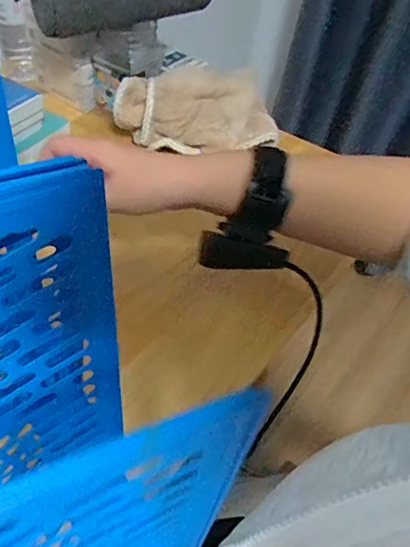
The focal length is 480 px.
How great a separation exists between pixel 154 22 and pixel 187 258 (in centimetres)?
30.1

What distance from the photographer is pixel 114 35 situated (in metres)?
0.563

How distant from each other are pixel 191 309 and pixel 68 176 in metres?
0.302

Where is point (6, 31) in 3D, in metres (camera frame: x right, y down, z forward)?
(-0.275, -0.332, 0.645)

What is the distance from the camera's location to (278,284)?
0.479 meters

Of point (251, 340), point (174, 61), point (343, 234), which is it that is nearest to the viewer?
point (343, 234)

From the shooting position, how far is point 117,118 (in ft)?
1.886

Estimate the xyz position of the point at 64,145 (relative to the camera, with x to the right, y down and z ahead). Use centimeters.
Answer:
(-11.0, -9.9, 36.5)

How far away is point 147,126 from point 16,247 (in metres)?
0.436

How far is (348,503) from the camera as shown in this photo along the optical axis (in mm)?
185

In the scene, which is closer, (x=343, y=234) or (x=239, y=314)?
(x=343, y=234)

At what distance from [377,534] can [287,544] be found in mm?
38

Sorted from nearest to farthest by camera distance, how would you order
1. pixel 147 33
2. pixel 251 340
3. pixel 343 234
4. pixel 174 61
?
pixel 343 234
pixel 251 340
pixel 147 33
pixel 174 61

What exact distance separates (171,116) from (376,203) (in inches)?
11.37

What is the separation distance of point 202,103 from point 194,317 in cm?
28.0

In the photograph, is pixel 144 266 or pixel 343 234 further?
pixel 144 266

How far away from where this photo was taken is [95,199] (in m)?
0.174

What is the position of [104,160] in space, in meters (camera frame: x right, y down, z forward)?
(-0.077, -0.085, 0.359)

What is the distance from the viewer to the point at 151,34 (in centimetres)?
59.3

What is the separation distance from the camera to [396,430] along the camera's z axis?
25.6cm

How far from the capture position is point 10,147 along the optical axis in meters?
0.285

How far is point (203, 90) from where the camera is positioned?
0.589 metres

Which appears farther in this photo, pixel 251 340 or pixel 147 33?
pixel 147 33
